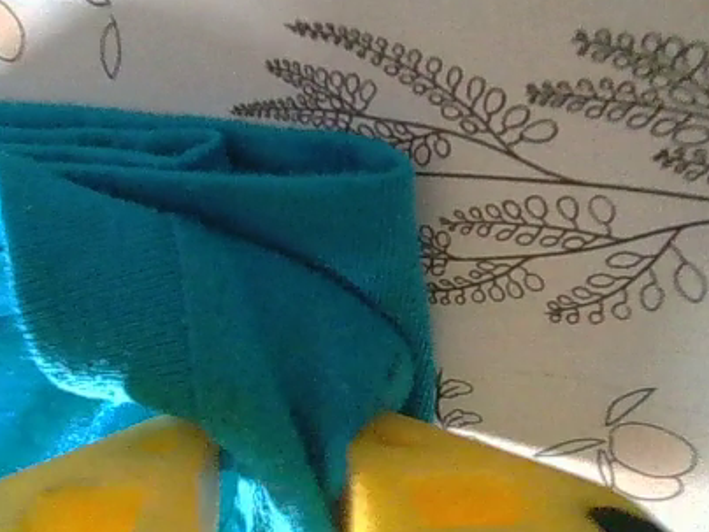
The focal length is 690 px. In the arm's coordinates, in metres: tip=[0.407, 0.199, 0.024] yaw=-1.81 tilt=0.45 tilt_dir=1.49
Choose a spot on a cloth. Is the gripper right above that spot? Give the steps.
Cloth: at (76, 273)
Spot straight below the gripper: (275, 437)
Gap right in the image ~ -0.016 m
Gap up in the image ~ 0.032 m
Image right, in the arm's axes = (cos(yaw), sin(yaw)) = (cos(-1.81), sin(-1.81)) = (-0.237, -0.972)
Image up, in the arm's axes = (-sin(yaw), cos(yaw)) = (0.972, -0.237)
Move = gap right * image right + gap up * image up = -0.016 * (-0.237, -0.972) + 0.032 * (0.972, -0.237) = (0.035, 0.008) m
Target = tip + move = (0.407, 0.199) + (0.035, 0.008) = (0.442, 0.207) m
Length of the move = sqrt(0.035**2 + 0.008**2) = 0.036 m
Lined up (within 0.02 m)? 0.036 >= 0.02, so no
